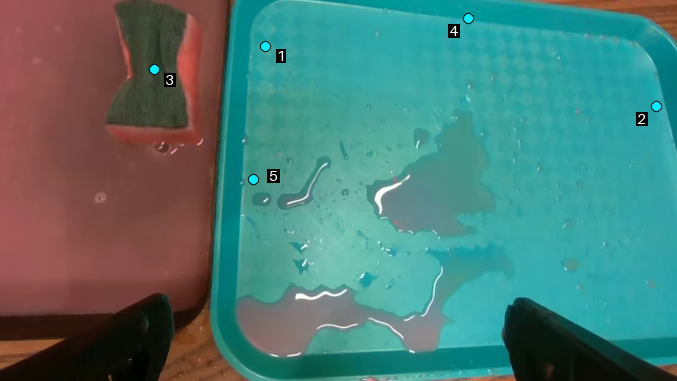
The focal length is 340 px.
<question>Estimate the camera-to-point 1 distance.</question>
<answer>0.266 meters</answer>
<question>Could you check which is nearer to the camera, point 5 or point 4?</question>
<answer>point 5</answer>
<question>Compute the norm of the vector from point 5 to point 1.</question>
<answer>0.106 meters</answer>
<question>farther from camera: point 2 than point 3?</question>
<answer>yes</answer>
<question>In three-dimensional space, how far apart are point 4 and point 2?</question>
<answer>0.198 meters</answer>
